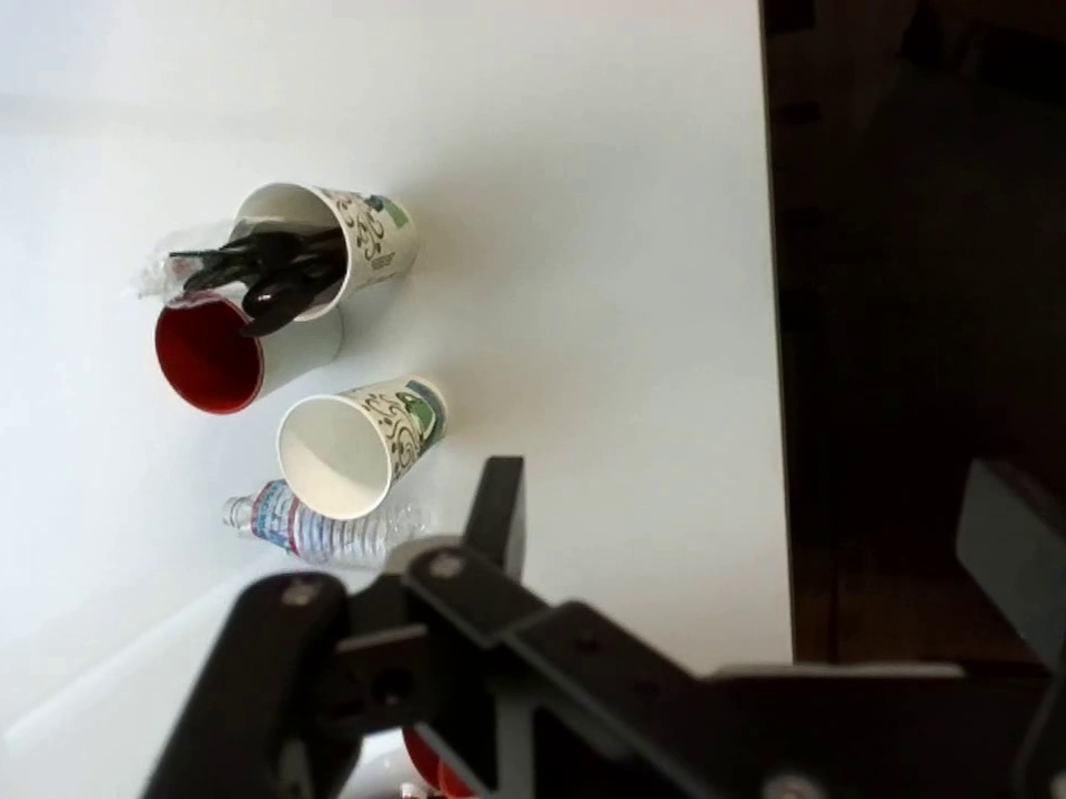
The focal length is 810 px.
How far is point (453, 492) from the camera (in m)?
0.650
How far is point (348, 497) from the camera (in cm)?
56.3
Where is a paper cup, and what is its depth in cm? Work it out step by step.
Pixel: (355, 434)
Edges: (281, 468), (443, 434)
Size in the image = √((443 − 281)² + (468 − 434)²) = 166 px
True size ≈ 11.3 cm
Distance from the camera = focal length × true size ÷ size in the image = 810 × 11.3 ÷ 166 = 55.1 cm
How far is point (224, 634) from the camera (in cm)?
10.1
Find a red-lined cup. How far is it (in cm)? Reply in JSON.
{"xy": [222, 367], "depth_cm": 58.6}
